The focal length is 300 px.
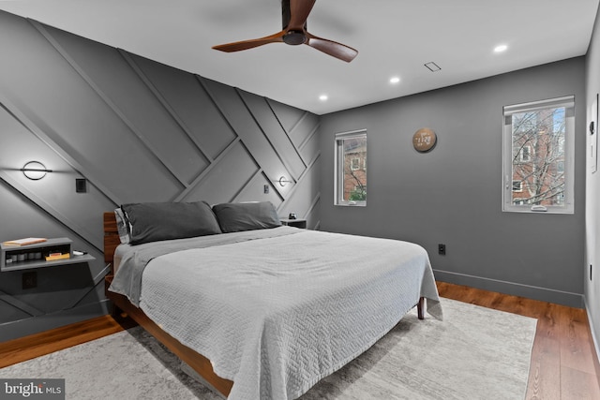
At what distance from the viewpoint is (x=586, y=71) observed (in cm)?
287

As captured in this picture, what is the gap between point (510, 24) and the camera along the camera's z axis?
8.02 feet

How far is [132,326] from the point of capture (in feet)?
8.34

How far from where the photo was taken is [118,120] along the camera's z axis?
9.43 feet

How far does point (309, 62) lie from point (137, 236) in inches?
94.6

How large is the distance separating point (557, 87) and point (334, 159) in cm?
289

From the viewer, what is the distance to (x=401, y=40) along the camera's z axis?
2.71 m

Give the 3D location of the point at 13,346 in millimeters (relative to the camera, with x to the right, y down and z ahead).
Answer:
(-2126, 1086, 2223)

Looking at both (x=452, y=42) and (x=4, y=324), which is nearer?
(x=4, y=324)

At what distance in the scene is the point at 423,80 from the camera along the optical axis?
3.62m

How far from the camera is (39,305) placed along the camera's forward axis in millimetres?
2449

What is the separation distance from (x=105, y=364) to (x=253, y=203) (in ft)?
7.02

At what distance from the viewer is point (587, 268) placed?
2.79 meters

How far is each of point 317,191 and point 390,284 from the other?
326 centimetres

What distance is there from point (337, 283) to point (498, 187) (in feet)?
9.20

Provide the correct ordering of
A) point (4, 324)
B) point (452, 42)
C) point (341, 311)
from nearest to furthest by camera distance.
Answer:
point (341, 311), point (4, 324), point (452, 42)

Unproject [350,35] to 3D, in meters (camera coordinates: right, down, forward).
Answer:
(0.44, -1.45, 2.63)

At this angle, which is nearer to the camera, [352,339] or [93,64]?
[352,339]

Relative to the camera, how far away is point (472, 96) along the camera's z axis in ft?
11.9

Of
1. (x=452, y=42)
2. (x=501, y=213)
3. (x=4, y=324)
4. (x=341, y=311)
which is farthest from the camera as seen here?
(x=501, y=213)

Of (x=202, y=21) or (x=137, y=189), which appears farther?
(x=137, y=189)

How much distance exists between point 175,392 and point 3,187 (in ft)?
6.78

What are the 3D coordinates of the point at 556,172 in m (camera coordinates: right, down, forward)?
(2.73, -0.29, 3.19)
